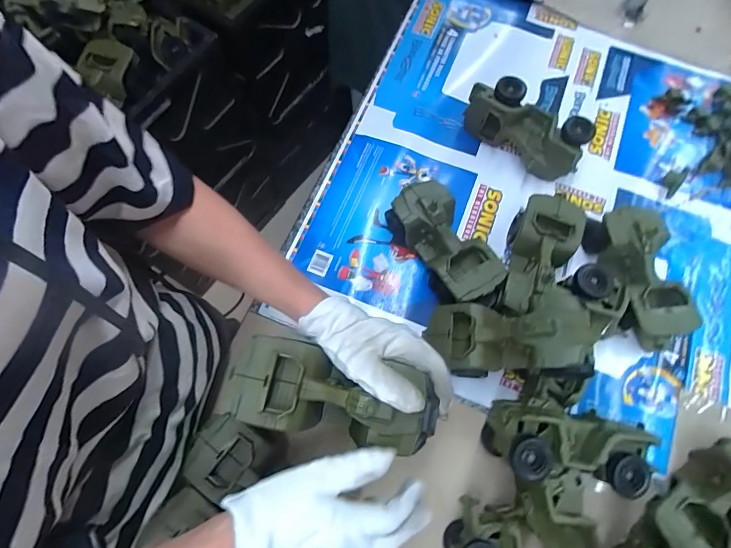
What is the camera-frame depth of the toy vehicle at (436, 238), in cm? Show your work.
Edge pixels: (404, 187), (485, 296)
Actual size across the view ≈ 18.5 cm
Apparent size = √((485 - 404)² + (296 - 187)²) = 136 px
Focal length ≈ 390 px
Distance = focal length × actual size / apparent size = 390 × 18.5 / 136 = 53.1 cm
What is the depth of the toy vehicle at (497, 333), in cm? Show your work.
Edge pixels: (425, 340), (590, 314)
Actual size across the view ≈ 19.2 cm
Apparent size = √((590 - 425)² + (340 - 314)²) = 167 px
Distance = focal length × actual size / apparent size = 390 × 19.2 / 167 = 44.8 cm
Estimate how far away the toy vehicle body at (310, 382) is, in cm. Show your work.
Edge pixels: (224, 374), (439, 416)
Actual size across the view ≈ 20.2 cm
Apparent size = √((439 - 224)² + (416 - 374)²) = 219 px
Distance = focal length × actual size / apparent size = 390 × 20.2 / 219 = 36.0 cm
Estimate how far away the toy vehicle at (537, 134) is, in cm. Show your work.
Edge pixels: (470, 93), (580, 159)
Actual size across the view ≈ 19.4 cm
Apparent size = √((580 - 470)² + (159 - 93)²) = 128 px
Distance = focal length × actual size / apparent size = 390 × 19.4 / 128 = 59.1 cm
